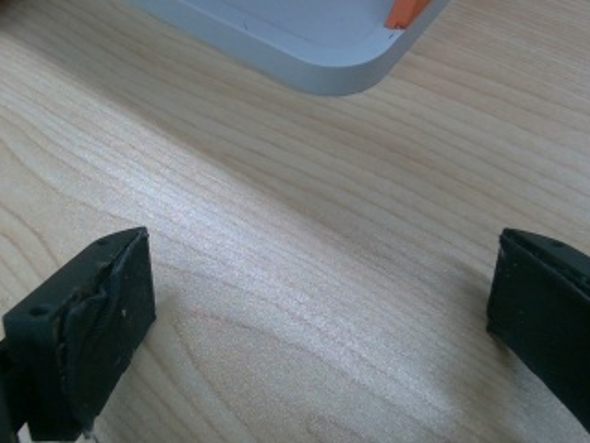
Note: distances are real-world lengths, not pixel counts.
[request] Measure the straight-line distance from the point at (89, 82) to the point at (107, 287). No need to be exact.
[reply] 4 inches
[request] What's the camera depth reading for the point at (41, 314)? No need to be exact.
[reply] 2 inches
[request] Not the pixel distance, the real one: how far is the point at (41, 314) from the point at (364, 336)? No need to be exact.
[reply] 3 inches
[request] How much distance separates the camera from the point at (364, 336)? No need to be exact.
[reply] 4 inches
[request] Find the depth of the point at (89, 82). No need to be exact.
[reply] 5 inches
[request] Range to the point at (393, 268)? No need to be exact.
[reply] 4 inches
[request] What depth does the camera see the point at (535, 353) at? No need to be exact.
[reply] 3 inches
